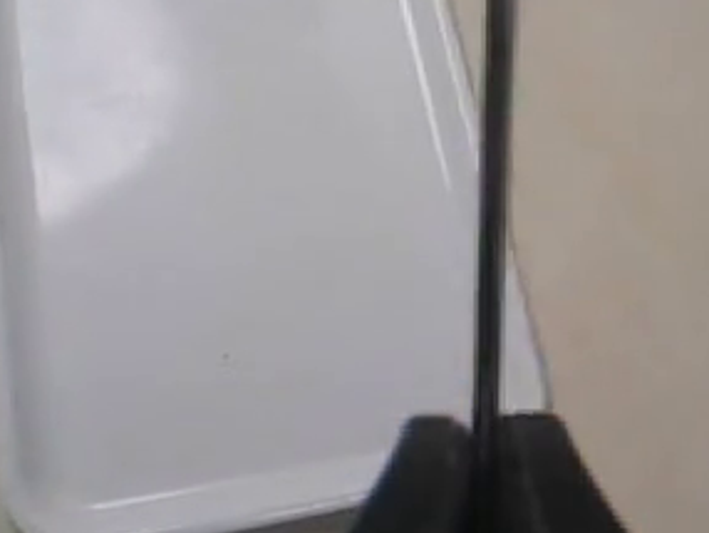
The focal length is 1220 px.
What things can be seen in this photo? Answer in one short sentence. A white tray, a beige surface, a thin dark rod and black gripper fingers are in view.
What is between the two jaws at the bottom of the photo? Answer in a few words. A thin dark rod
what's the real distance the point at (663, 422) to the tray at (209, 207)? 20.0 cm
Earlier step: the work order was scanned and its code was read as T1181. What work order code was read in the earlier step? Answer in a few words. T1181
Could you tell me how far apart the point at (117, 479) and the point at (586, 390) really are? 18.0 cm
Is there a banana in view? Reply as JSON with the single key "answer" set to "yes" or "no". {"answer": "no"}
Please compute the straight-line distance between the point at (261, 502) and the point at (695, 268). 20.6 cm
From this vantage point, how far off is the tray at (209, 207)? 49.2 cm
